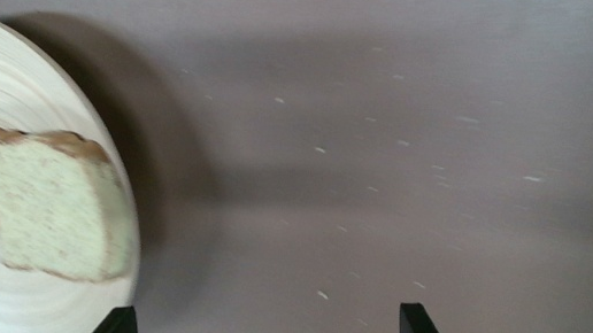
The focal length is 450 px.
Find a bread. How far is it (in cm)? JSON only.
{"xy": [63, 213], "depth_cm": 31.3}
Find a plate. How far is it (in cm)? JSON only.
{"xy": [2, 318], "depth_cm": 42.3}
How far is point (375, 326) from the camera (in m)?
0.341
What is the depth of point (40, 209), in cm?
32.1
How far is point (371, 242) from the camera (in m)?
0.323
